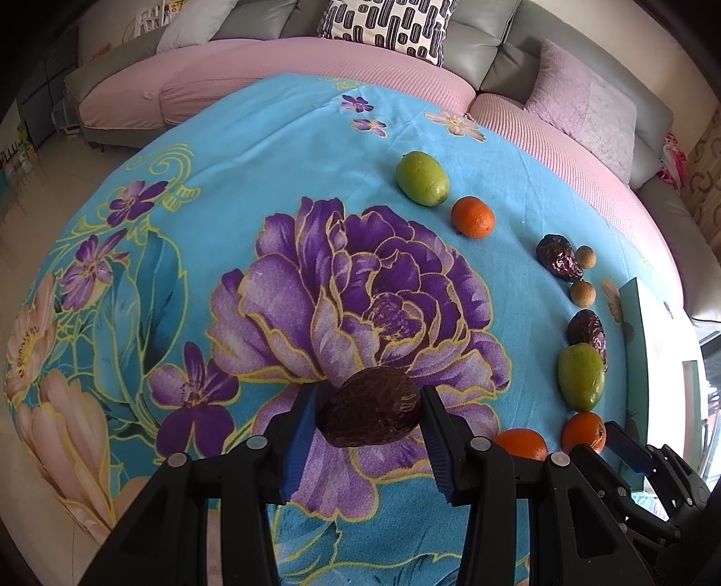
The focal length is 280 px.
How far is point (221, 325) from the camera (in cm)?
12.8
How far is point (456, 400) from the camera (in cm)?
13.8
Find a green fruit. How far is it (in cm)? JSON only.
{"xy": [422, 177], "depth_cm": 18.3}
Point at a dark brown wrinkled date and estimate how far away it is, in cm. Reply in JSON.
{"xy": [374, 408], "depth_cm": 10.1}
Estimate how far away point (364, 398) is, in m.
0.103
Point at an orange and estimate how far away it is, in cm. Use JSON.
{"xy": [472, 216], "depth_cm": 18.0}
